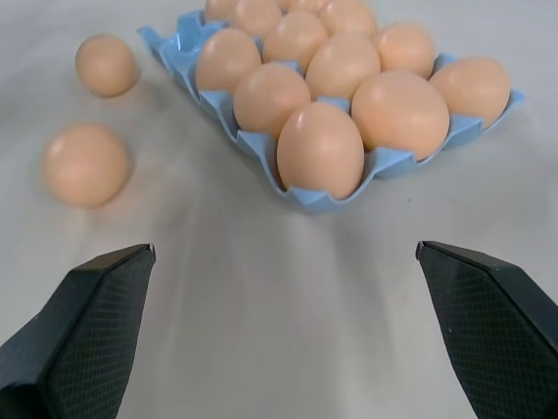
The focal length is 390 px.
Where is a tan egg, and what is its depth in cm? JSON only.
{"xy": [85, 159], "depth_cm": 18.7}
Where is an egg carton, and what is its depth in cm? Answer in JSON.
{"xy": [177, 53], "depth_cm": 26.9}
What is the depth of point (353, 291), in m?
0.162
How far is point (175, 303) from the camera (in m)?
0.166
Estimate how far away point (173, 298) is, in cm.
16.9
